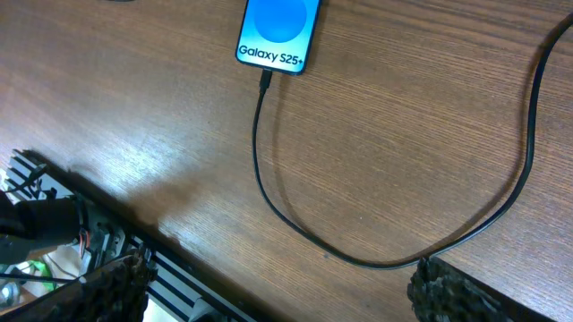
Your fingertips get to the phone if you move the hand 6mm to the left, 78mm up and 260mm forward.
